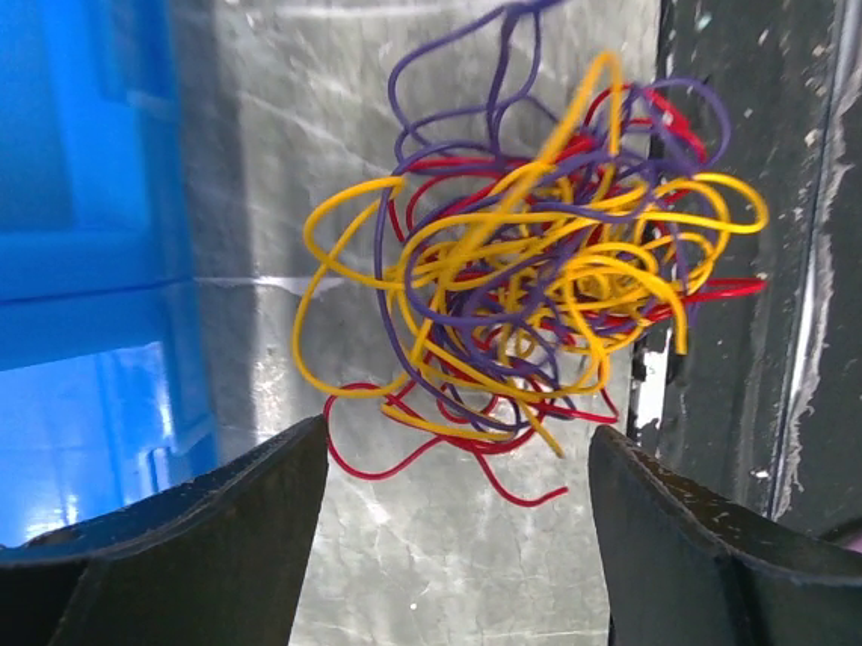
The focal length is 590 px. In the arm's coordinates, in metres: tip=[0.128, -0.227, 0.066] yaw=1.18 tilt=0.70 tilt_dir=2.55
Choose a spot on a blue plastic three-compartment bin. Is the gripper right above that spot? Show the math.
Blue plastic three-compartment bin: pixel (106, 414)
Spot straight below the gripper: (446, 404)
Gap right in the picture ≈ -0.082 m
Gap up in the picture ≈ 0.008 m
Picture right, in the arm's axes = (cos(yaw), sin(yaw)) = (cos(1.18), sin(1.18)) = (0.381, 0.925)
Picture up, in the arm's axes = (-sin(yaw), cos(yaw)) = (-0.925, 0.381)
Move = gap right × picture right + gap up × picture up = -0.082 × (0.381, 0.925) + 0.008 × (-0.925, 0.381) = (-0.039, -0.073) m
Target = tip + move = (0.128, -0.227) + (-0.039, -0.073) = (0.089, -0.300) m
Distance to move = √((-0.039)² + (-0.073)²) = 0.083 m
Lined up (within 0.02 m)? 0.083 ≥ 0.02, so no
